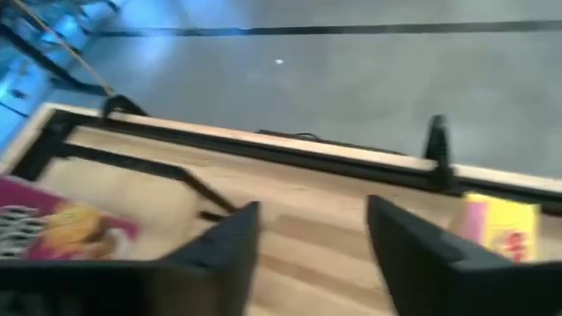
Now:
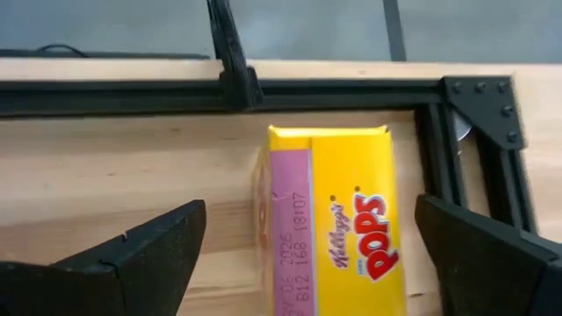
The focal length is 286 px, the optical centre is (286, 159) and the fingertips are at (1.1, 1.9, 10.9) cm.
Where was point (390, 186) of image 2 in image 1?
[532, 230]
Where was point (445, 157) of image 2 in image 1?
out of view
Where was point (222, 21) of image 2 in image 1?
[442, 141]
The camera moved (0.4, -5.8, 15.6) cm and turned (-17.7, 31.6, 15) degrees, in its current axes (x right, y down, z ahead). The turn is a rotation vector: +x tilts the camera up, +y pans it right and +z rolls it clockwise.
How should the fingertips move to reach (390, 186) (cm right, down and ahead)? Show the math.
In image 1: (532, 230)
Lens distortion: small
Corrected for the turn = (532, 230) rotated by (17.7, -31.6, -15) degrees = (329, 101)
Disparity in y = 101 - 186 = -85 px
Pixels from centre = 101 - 159 = -58 px
Depth = (focal length · move down - pixels from centre · move ahead) / disparity = (286 · (-5.8) - (-58) · 15.6) / (-85) = (-1658.8 - (-904.8)) / (-85) = -754 / (-85) = 8.9 cm
Right of the camera = (x - centre x) · depth / focal length = (390 - 286) · 8.9 / 286 = 3.2 cm
Down from the camera = (y - centre y) · depth / focal length = (186 - 159) · 8.9 / 286 = 0.8 cm
From the fingertips = (right, down, depth) - fingertips = (3.2, 0.8, 8.9) - (1.1, 1.9, 10.9) = (2.1, -1.1, -2.0) cm
Between the fingers? maybe
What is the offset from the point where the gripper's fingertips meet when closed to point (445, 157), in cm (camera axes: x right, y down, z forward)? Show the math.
In image 1: out of view, so can't triangulate
Depth ≈ 22.4 cm
Right of the camera ≈ 12.6 cm
Down from the camera ≈ -0.1 cm
From the fingertips = (right, down, depth) - fingertips = (12.6, -0.1, 22.4) - (1.1, 1.9, 10.9) = (11.5, -2.0, 11.5) cm
Between the fingers? no
